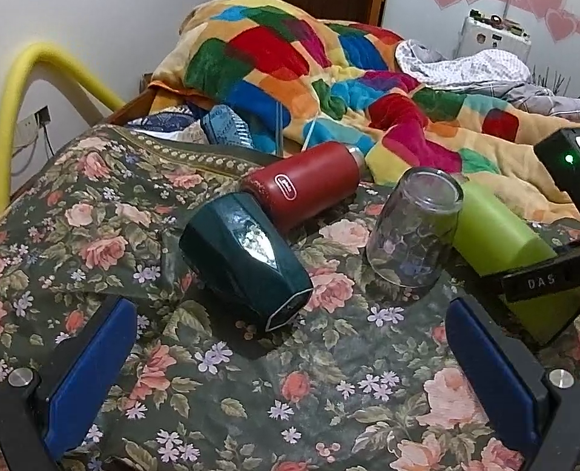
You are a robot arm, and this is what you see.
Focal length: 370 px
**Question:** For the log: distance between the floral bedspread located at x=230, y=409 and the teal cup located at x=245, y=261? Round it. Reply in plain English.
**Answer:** A straight line from the floral bedspread located at x=230, y=409 to the teal cup located at x=245, y=261 would be 4 inches long.

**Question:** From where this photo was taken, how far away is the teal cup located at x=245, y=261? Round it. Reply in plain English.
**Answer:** From where the picture was taken, the teal cup located at x=245, y=261 is about 10 inches away.

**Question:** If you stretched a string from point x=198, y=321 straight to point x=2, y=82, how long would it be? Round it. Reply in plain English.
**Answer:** distance from point x=198, y=321 to point x=2, y=82 is roughly 44 inches

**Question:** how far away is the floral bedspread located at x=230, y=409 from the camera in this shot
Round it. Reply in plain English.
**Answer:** The z-distance from the camera to the floral bedspread located at x=230, y=409 is 9 inches.

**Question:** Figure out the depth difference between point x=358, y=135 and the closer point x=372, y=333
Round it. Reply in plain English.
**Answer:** Compared with point x=372, y=333, point x=358, y=135 is farther from the lens by 14 inches.

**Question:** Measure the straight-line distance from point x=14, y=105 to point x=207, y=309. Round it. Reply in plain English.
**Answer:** The distance from point x=14, y=105 to point x=207, y=309 is 42 inches.

